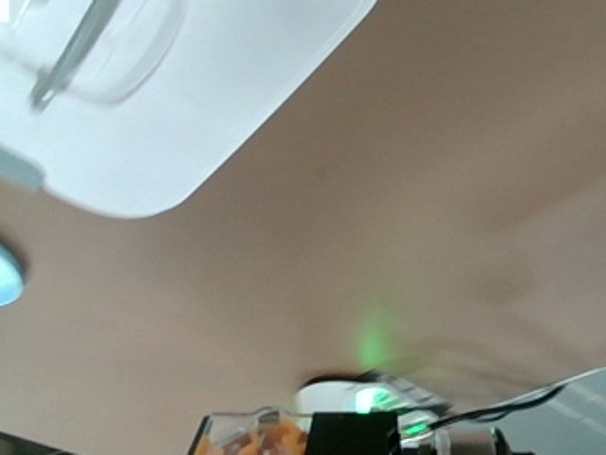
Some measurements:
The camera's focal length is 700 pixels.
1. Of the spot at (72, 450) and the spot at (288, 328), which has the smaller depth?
the spot at (288, 328)
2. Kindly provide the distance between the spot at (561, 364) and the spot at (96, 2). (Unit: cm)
roughly 79 cm
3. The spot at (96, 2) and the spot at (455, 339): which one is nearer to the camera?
the spot at (96, 2)
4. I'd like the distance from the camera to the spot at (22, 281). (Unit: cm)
roughly 94 cm
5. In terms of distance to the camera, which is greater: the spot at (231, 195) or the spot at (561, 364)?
the spot at (561, 364)
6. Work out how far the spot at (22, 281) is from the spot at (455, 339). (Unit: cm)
roughly 57 cm
